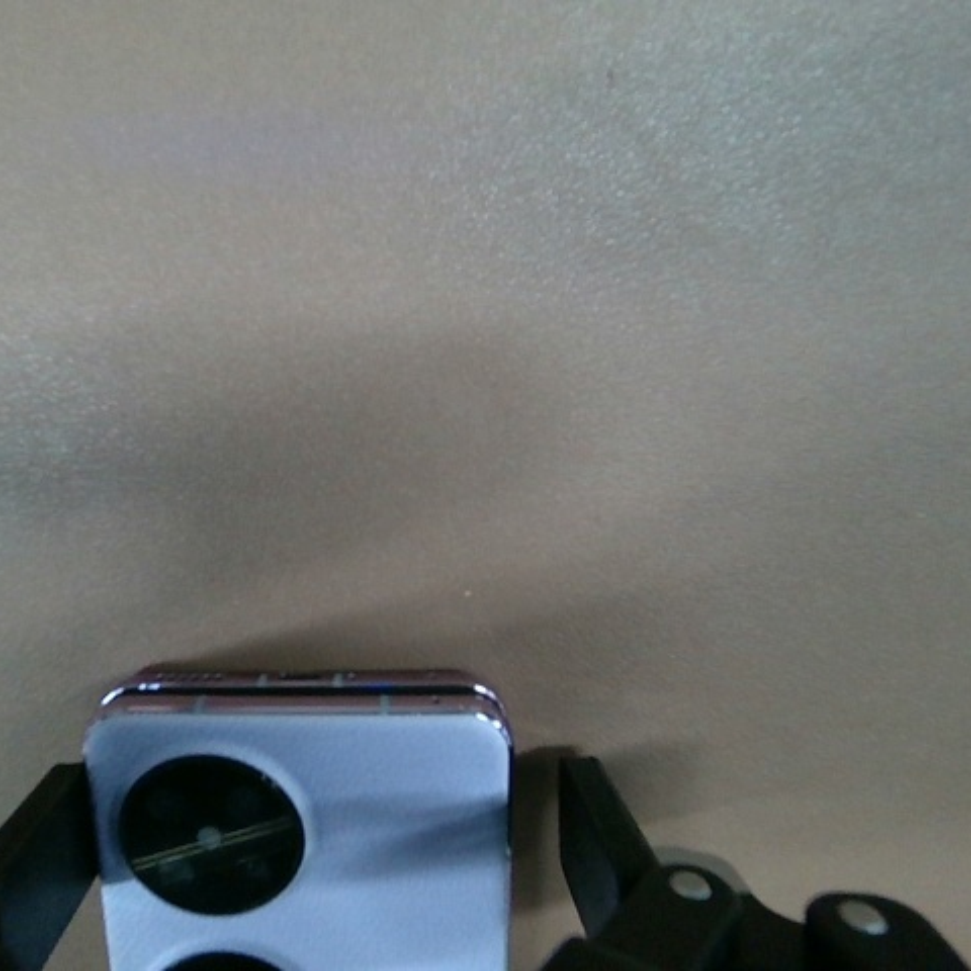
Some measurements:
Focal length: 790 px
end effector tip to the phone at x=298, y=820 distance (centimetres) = 3.2
